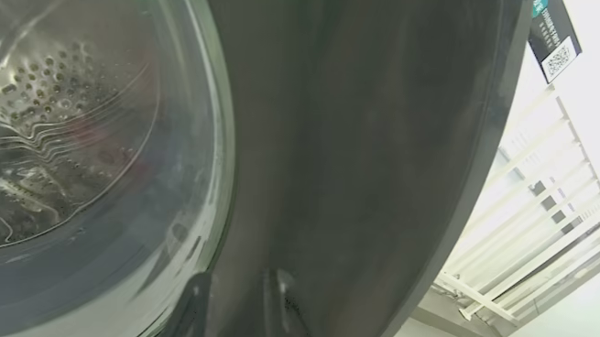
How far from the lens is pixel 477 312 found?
253.5 cm

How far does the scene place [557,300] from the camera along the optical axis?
2.484 metres

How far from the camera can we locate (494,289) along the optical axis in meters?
2.516

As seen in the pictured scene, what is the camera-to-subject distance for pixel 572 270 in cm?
251.5

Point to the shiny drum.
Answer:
(35, 88)

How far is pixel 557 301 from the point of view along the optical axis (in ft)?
8.146
